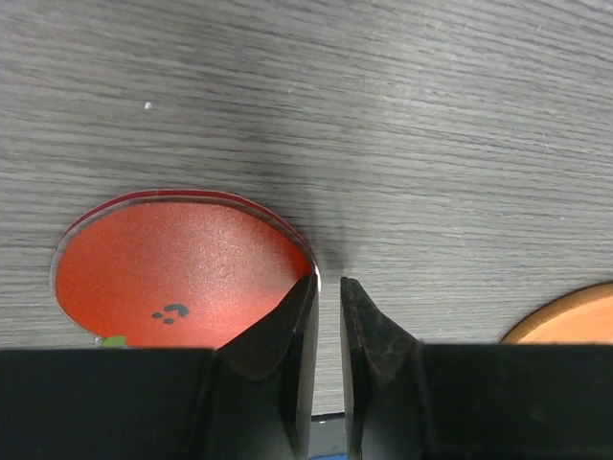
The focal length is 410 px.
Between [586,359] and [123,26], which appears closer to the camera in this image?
[586,359]

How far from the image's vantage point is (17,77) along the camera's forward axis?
0.091 meters

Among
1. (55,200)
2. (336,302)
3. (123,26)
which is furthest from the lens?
(336,302)

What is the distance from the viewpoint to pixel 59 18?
85mm

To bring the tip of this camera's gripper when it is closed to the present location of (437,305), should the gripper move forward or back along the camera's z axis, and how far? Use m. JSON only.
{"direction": "forward", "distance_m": 0.031}

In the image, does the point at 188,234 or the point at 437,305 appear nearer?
the point at 188,234

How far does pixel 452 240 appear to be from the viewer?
15.2 centimetres

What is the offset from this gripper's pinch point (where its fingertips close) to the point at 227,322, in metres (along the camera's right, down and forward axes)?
(-0.036, 0.016, 0.008)

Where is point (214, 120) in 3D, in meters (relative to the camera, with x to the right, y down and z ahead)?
(-0.023, -0.027, 0.105)

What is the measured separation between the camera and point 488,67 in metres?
0.106

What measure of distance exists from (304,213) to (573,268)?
0.441 feet

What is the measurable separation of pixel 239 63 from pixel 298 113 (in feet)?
0.062

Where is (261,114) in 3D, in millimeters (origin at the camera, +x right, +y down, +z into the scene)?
(-11, -29, 106)

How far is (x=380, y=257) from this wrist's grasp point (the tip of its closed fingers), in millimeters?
22

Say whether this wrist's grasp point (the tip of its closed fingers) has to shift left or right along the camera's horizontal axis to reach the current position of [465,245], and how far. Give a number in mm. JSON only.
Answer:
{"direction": "right", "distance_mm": 54}

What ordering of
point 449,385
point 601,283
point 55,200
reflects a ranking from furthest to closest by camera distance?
point 601,283 > point 55,200 > point 449,385

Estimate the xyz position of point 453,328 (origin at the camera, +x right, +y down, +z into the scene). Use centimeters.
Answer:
(7.2, 4.8, 19.7)

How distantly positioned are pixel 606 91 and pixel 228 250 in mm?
125

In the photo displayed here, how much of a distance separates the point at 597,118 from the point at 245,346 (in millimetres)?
126

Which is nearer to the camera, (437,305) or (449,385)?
(449,385)

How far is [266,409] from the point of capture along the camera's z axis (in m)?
0.051

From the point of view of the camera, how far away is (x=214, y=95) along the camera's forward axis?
10.0cm

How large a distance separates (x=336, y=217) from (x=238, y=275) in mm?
39

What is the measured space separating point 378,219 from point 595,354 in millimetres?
107

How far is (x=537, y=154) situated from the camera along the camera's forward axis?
130mm

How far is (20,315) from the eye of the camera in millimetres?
141

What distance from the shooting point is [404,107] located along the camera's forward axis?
0.110 m
